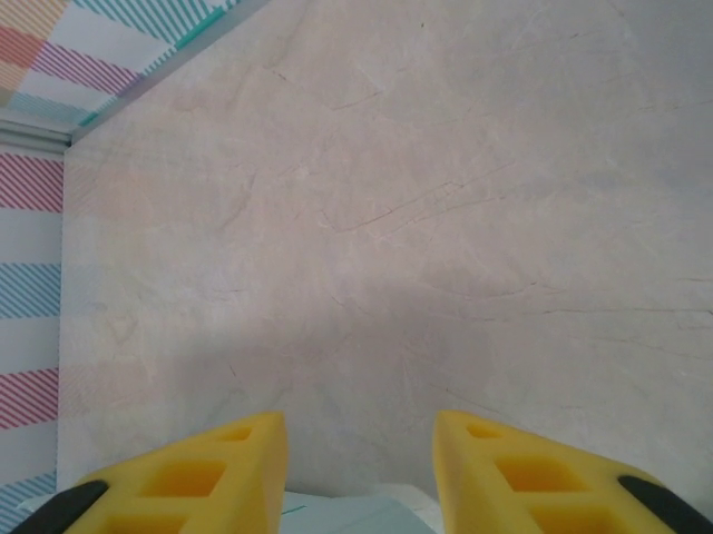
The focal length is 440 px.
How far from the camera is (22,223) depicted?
697 millimetres

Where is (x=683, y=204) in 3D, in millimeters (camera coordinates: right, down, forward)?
(103, -20, 134)

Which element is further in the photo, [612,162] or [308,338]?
[308,338]

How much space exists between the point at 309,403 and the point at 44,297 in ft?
2.192

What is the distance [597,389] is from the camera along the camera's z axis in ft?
0.492

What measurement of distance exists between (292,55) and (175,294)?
0.226 meters

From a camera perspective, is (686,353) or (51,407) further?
(51,407)

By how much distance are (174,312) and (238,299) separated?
0.355 feet

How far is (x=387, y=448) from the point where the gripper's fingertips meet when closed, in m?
0.134

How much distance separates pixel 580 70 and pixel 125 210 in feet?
1.519

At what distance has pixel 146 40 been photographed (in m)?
0.414

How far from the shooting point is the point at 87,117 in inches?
24.39

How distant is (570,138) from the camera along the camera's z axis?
15.8 cm

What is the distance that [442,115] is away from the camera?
0.643 feet

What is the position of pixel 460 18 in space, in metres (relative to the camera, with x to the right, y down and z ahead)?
(0.048, -0.110, 0.190)

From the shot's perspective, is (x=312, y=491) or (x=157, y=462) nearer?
(x=157, y=462)

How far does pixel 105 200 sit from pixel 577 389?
0.549 metres

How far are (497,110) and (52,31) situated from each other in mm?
433

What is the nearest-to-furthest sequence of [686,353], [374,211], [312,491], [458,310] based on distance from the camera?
[686,353]
[458,310]
[374,211]
[312,491]

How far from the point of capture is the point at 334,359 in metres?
0.242

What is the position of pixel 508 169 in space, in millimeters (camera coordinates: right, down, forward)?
(63, -39, 174)

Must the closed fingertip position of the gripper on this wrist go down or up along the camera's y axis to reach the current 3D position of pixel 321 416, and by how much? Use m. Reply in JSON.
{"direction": "down", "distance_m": 0.049}

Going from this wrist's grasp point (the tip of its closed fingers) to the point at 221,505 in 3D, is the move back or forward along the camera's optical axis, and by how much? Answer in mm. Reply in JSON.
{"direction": "back", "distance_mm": 35}

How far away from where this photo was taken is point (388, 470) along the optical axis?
0.702ft

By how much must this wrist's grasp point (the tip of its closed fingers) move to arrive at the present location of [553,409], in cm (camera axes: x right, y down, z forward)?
(7.3, 1.7, 6.7)

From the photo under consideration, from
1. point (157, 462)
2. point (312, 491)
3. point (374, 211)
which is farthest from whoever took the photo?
point (312, 491)

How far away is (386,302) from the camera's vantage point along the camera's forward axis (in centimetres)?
21.7
